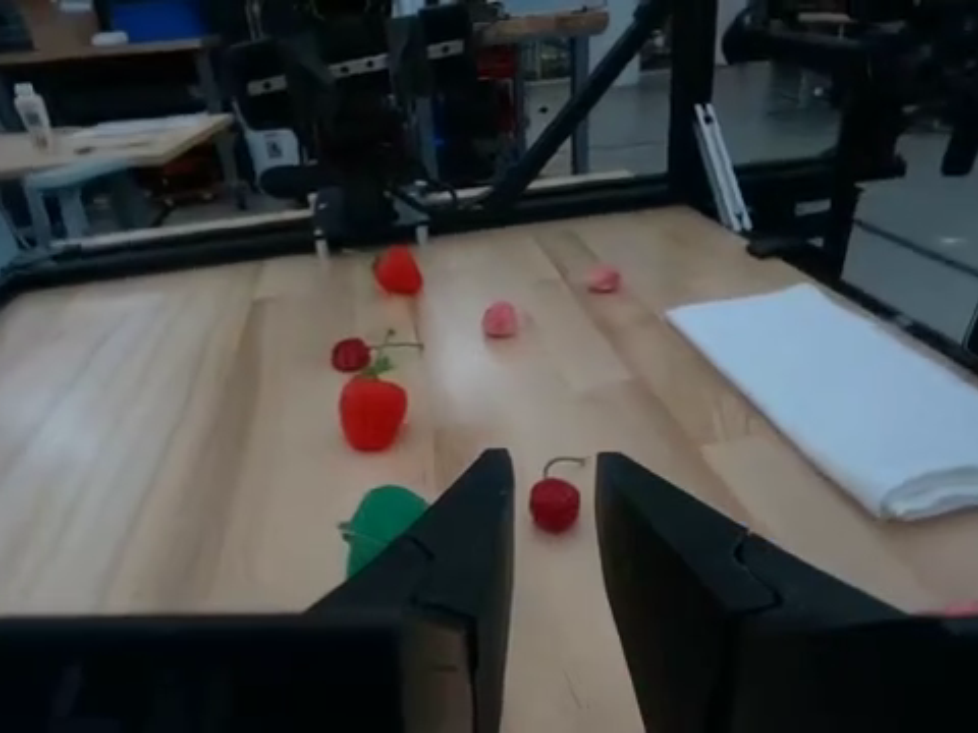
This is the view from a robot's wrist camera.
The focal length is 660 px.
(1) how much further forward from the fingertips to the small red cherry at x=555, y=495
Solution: 17.9 centimeters.
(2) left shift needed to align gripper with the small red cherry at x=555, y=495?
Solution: No.
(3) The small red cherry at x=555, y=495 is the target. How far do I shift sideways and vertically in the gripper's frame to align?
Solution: 1.9 centimeters right, 10.7 centimeters down.
